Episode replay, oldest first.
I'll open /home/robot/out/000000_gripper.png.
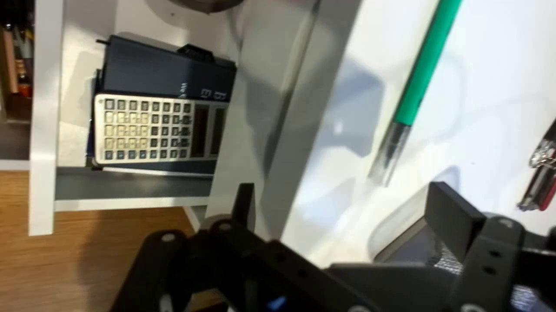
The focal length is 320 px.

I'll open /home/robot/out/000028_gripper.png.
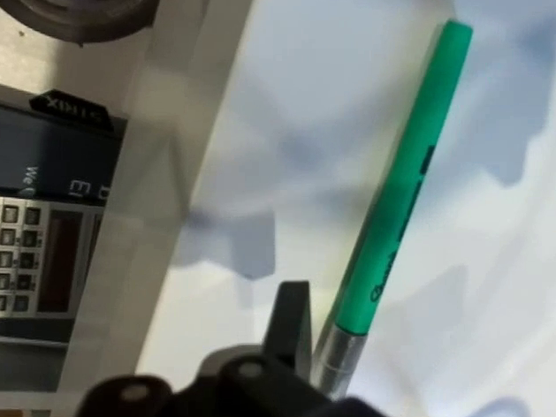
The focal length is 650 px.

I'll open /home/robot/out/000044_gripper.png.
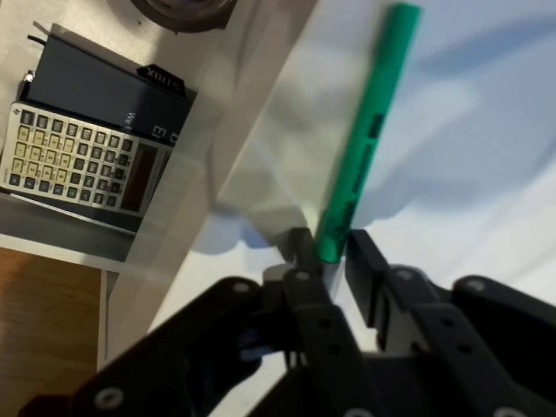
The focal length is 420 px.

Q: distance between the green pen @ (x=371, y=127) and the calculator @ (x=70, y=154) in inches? 10.4
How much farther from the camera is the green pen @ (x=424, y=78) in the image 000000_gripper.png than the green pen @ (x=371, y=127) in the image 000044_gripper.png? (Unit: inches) 1.2
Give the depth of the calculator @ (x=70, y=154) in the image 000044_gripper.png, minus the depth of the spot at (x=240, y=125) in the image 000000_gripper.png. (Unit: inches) 1.9
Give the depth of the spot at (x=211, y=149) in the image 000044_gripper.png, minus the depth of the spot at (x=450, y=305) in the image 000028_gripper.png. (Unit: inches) -1.5
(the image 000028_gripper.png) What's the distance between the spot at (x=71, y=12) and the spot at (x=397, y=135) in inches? 8.0
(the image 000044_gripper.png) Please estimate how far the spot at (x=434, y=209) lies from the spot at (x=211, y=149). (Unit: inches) 3.9
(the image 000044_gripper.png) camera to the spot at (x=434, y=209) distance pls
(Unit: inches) 7.3
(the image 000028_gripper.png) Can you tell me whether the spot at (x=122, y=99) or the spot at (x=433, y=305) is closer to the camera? spot at (x=433, y=305)
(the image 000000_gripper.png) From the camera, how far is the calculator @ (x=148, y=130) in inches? 12.9
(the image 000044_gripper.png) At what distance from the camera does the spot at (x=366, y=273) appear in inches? 5.8
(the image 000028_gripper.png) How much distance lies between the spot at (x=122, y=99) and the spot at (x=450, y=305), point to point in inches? 10.0
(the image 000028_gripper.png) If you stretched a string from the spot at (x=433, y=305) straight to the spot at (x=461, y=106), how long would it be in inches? 2.7
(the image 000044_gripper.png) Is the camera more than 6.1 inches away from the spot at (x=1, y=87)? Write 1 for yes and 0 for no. 1
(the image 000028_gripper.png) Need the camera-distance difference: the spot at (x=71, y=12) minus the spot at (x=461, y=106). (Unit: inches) 5.3
